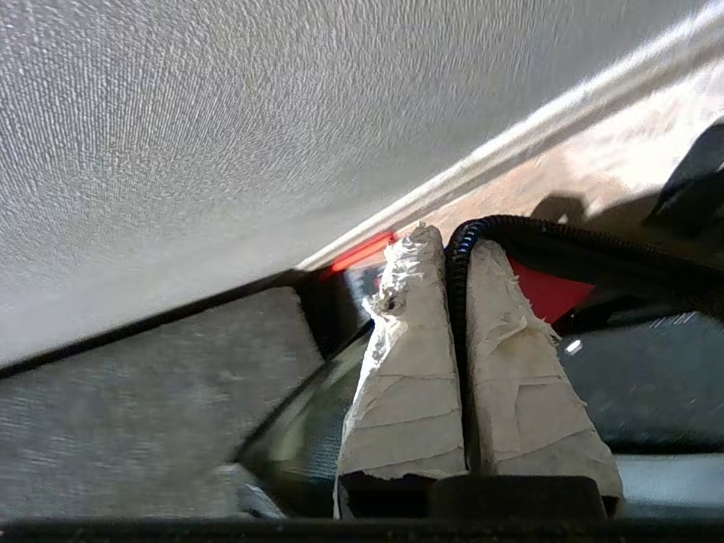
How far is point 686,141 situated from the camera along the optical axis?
0.318 m

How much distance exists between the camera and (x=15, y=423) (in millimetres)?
549

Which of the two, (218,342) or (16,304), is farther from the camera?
(218,342)

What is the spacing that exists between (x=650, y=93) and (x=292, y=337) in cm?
52.8

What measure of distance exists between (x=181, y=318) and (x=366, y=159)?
446 mm

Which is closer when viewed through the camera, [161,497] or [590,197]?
[590,197]

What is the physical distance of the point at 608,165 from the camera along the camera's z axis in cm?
36.8

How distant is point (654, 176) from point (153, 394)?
58.1 centimetres

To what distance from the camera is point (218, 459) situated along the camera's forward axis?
62.3 cm

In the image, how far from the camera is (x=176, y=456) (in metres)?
0.604

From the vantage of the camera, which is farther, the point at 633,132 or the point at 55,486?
the point at 55,486

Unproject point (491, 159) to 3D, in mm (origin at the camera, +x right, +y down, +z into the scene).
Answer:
(109, -94, 400)

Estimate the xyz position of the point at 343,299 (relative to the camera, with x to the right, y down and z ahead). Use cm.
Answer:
(-2.7, 4.5, 78.1)

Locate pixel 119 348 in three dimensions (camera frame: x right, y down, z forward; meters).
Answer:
(-0.288, 0.093, 0.607)

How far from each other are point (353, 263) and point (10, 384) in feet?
1.417

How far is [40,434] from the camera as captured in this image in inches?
21.86

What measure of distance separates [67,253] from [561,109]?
0.310 m

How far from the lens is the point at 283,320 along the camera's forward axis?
0.700 meters

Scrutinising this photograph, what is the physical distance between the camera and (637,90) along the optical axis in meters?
0.318

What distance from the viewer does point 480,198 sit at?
0.493m

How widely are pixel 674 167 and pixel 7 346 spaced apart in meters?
0.533
